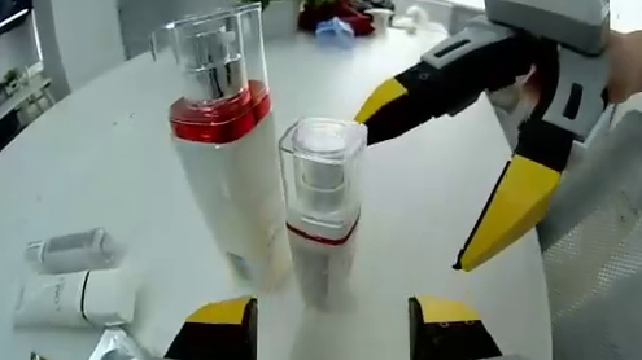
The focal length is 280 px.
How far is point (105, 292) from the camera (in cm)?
13.3
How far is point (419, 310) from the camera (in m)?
0.091
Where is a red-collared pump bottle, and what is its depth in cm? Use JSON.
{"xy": [322, 149], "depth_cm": 9.3}
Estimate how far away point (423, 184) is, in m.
0.260
